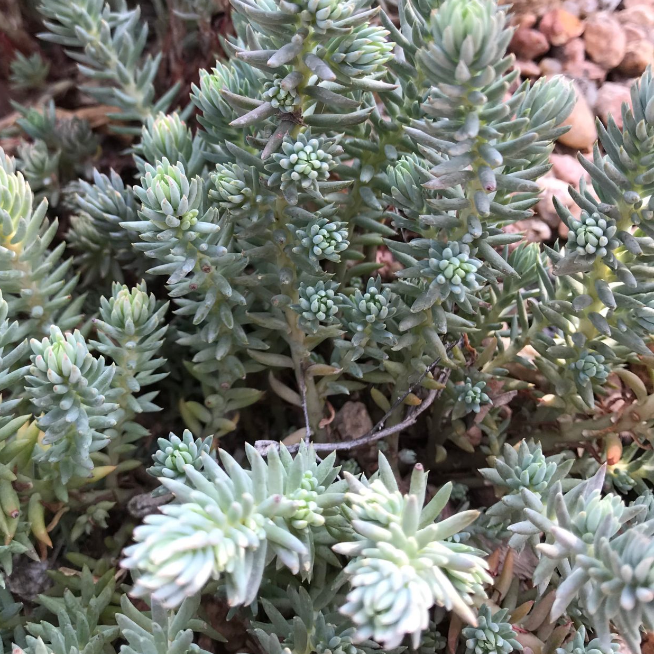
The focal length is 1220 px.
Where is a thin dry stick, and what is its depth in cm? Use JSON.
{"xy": [375, 431], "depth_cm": 32.2}
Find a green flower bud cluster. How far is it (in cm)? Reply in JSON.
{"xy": [303, 164], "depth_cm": 27.6}
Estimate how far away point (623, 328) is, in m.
0.29
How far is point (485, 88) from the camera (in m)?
0.25
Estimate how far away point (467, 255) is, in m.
0.28
